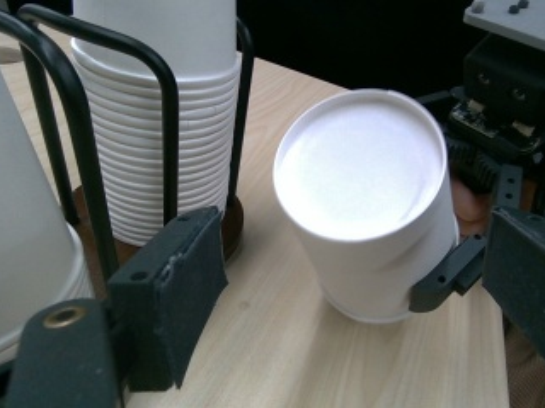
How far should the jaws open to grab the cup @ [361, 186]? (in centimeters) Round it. 5 centimeters.
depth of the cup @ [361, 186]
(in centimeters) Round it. 11 centimeters.
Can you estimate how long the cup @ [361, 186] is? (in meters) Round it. 0.07 meters.
